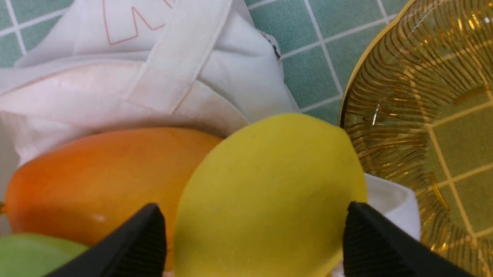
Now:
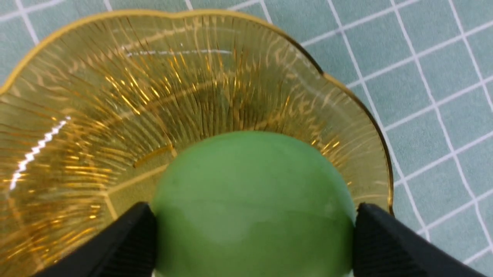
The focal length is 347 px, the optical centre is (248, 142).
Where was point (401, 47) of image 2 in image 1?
out of view
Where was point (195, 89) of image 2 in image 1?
out of view
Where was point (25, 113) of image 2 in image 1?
[375, 50]
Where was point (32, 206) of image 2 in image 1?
[372, 132]
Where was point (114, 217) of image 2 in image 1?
[436, 147]
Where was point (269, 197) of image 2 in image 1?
out of view
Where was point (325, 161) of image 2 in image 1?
out of view
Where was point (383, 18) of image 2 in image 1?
out of view
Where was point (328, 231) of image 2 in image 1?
out of view
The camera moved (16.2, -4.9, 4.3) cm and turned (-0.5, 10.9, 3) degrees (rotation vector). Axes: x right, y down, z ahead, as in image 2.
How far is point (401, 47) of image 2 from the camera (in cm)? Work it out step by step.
Same point in image 1: out of view, so can't triangulate
Depth ≈ 27.4 cm
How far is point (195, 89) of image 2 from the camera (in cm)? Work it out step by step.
Same point in image 1: out of view, so can't triangulate
Depth ≈ 22.6 cm
